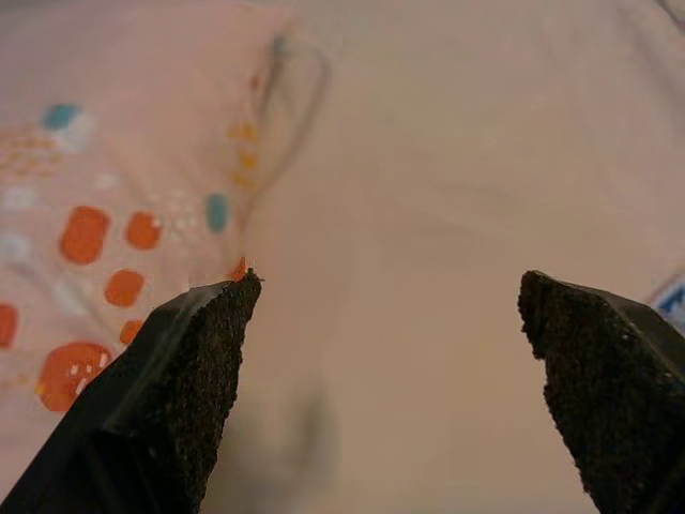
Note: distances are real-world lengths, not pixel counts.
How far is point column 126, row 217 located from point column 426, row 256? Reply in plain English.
The straight-line distance between point column 126, row 217 and point column 426, row 256 is 10.2 in.
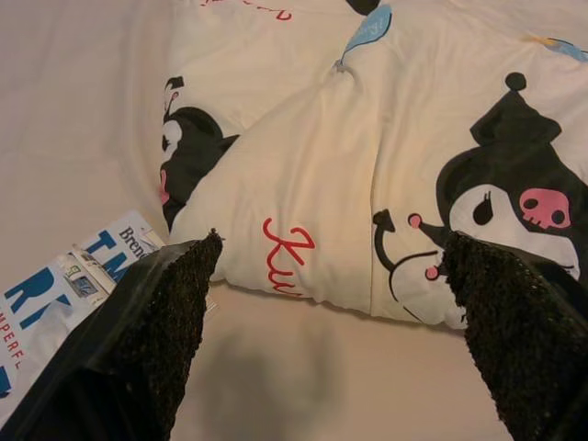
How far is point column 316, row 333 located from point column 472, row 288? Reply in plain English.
The straight-line distance between point column 316, row 333 and point column 472, row 288 is 10.1 in.
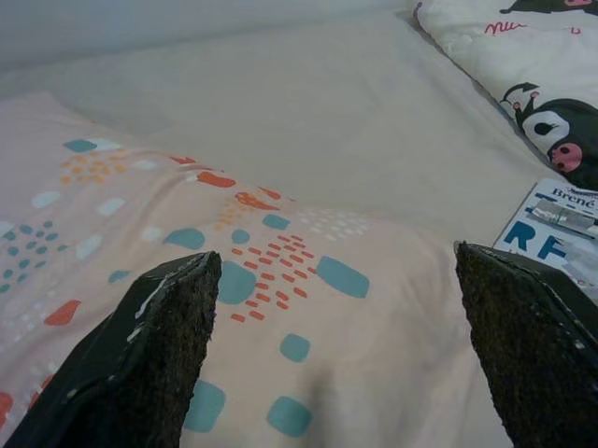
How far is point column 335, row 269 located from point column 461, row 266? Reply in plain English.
The straight-line distance between point column 335, row 269 and point column 461, row 266 is 6.1 in.
